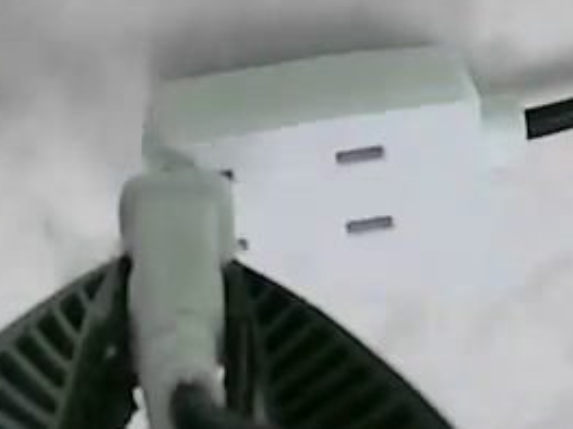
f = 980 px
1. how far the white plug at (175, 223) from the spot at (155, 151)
4.4 cm
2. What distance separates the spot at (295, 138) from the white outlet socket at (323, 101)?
0.8 cm
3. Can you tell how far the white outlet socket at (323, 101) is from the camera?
16.4 cm
